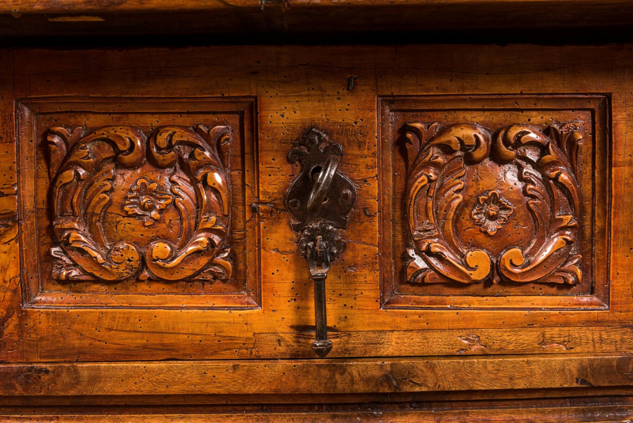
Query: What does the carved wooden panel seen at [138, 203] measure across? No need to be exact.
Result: About 13 centimetres across.
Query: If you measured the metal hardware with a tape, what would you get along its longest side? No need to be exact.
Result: Estimated 13 centimetres.
